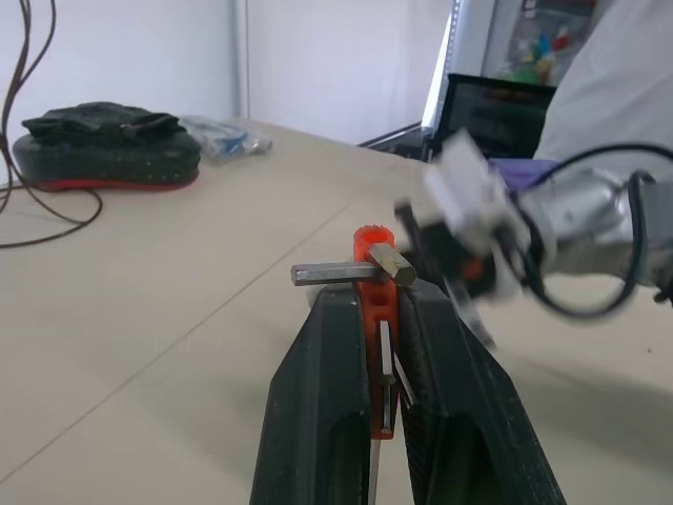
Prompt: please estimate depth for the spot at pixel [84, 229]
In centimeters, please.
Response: ~45.8 cm

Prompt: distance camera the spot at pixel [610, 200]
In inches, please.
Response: ~9.3 in

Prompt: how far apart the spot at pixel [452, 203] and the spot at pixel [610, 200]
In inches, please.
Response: ~3.7 in

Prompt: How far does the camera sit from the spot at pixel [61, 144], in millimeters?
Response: ~518 mm

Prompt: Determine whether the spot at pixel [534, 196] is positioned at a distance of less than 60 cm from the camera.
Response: yes

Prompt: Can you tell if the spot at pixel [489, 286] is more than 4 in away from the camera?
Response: yes

